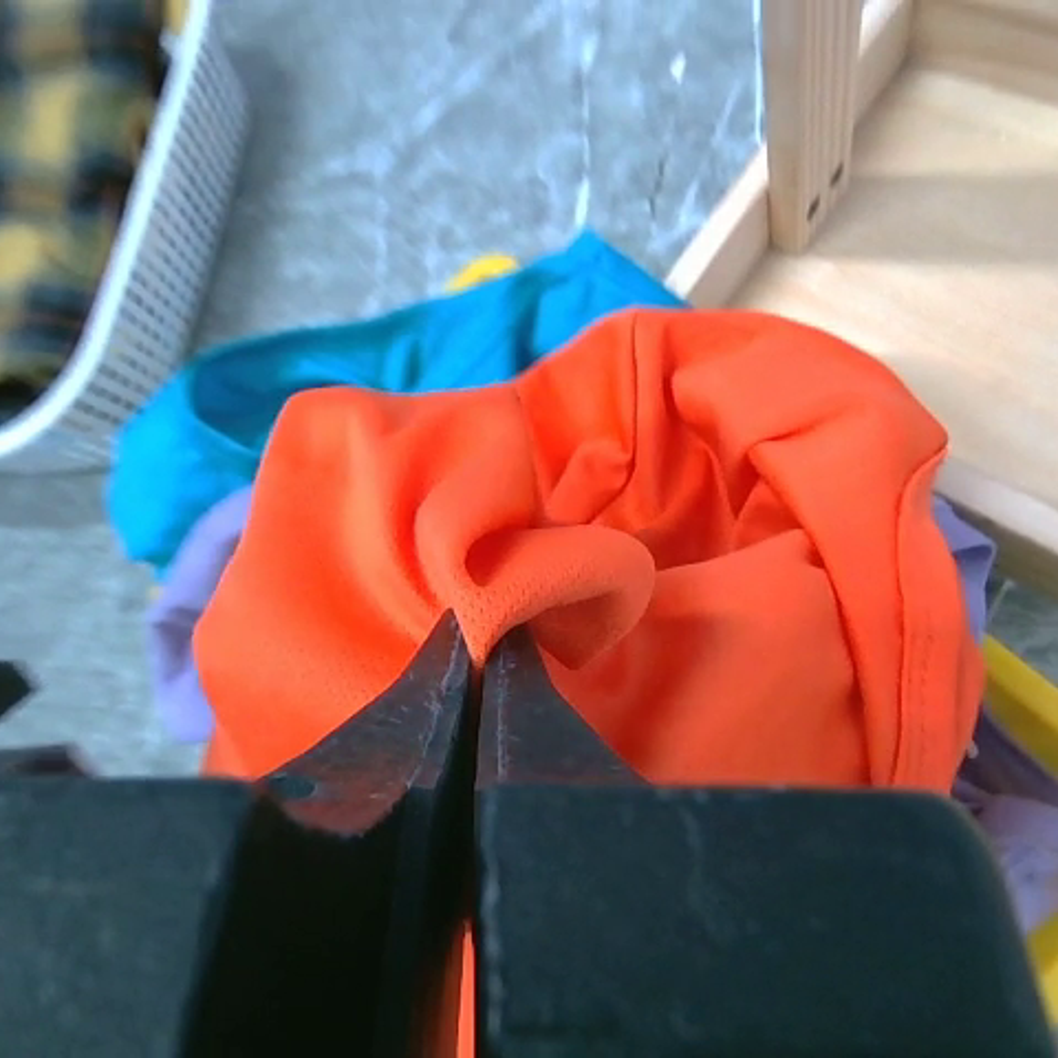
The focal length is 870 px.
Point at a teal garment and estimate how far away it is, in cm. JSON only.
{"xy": [192, 446], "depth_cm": 36.0}
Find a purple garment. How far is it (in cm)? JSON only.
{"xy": [192, 578], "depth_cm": 36.0}
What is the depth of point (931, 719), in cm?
19.4
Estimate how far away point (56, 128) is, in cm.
54.2
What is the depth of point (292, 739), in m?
0.162
